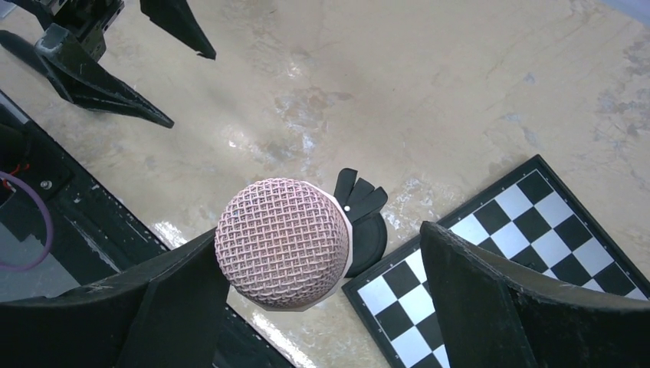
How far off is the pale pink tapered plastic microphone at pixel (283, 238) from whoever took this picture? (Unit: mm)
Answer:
Its depth is about 111 mm.
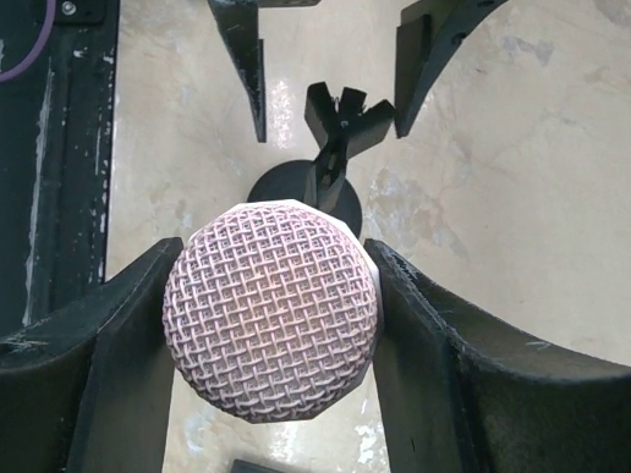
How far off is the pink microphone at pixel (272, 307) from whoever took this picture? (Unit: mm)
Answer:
Its depth is about 110 mm.
